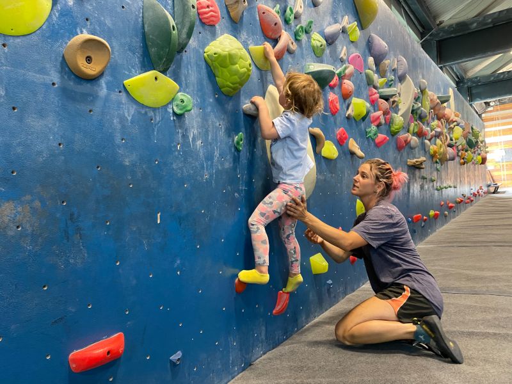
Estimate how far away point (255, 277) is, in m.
1.512
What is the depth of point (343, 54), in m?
2.482
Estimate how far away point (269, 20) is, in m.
1.704
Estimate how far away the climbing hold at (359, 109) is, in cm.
265.2
